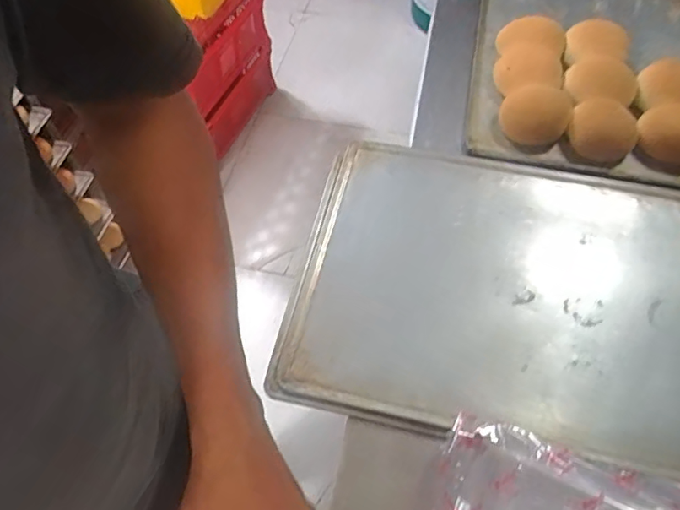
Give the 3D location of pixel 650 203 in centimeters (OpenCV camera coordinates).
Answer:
(35.9, -6.0, 60.2)

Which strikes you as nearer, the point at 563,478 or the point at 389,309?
the point at 563,478

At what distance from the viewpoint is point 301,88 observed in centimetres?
186.5

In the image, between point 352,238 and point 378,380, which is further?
point 352,238

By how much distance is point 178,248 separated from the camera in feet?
1.060

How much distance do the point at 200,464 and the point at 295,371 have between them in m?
0.216

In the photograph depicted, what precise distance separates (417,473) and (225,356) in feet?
0.740

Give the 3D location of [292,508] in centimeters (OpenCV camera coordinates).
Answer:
(-2.8, 15.0, 30.9)

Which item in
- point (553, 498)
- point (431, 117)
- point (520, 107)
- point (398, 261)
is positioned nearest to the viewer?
point (553, 498)

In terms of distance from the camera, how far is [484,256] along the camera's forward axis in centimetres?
56.6

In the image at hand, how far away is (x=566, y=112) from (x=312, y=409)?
47.1cm

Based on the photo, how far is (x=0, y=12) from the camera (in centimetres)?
18.5

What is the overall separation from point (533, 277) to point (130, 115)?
42.4 centimetres

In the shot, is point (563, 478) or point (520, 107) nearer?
point (563, 478)

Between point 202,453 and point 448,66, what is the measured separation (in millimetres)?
703

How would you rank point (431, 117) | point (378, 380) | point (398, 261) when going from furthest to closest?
point (431, 117)
point (398, 261)
point (378, 380)

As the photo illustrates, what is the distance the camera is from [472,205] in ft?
1.982

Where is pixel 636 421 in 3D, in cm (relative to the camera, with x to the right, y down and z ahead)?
(26.8, 15.1, 47.2)

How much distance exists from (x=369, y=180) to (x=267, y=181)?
3.359 feet

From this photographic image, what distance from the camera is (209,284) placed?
330mm

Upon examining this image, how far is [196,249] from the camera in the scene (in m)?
0.327

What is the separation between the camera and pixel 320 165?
1.550 meters

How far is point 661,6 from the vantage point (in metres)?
0.815
